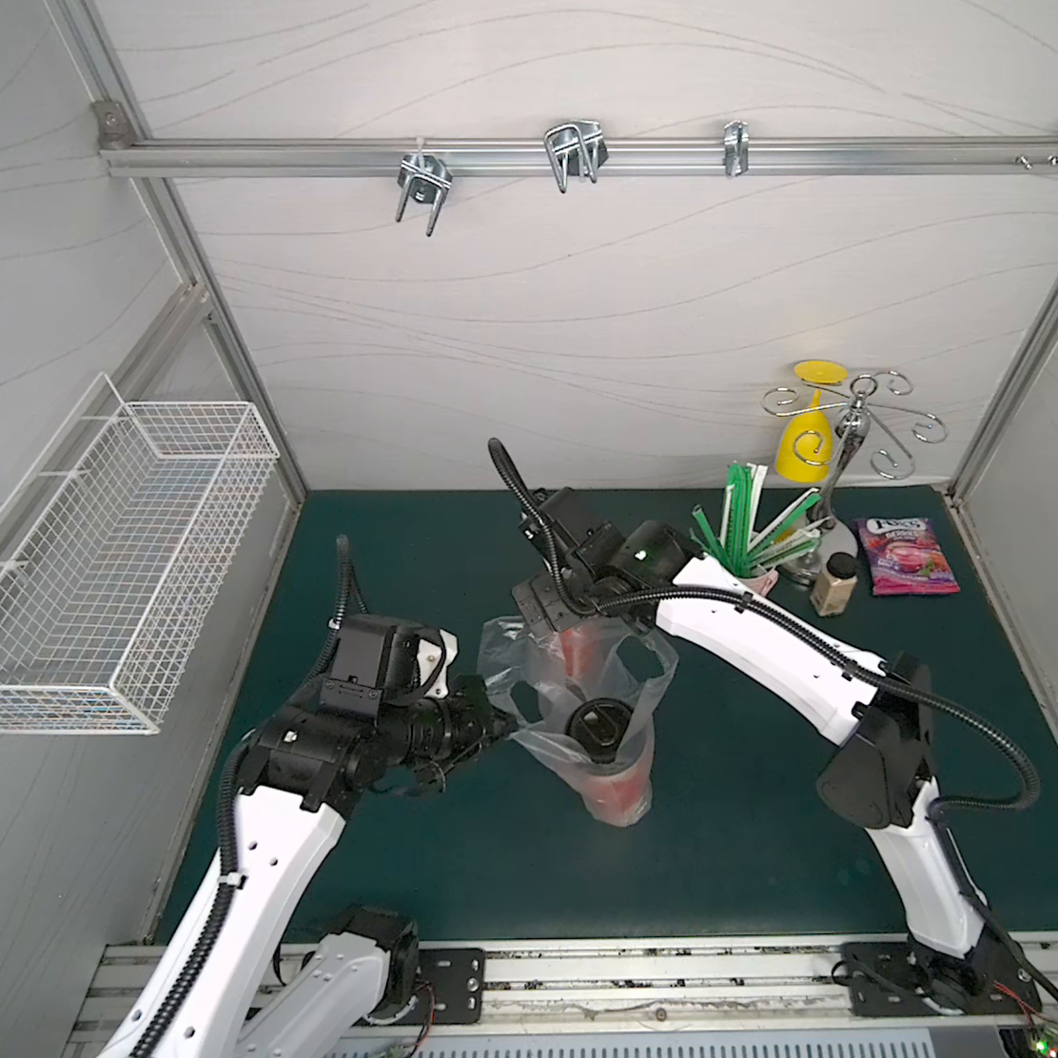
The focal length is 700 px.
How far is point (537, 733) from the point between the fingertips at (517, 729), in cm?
2.5
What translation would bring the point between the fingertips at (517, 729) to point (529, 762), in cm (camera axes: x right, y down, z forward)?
1.5, 3.0, -1.5
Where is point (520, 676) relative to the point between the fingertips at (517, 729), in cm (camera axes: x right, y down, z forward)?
-0.2, -4.5, 5.2
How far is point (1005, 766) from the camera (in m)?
0.467
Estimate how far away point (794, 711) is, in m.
0.564
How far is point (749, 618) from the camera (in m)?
0.559
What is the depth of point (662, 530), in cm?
61.1
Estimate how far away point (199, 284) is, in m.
0.935
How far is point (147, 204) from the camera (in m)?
0.856
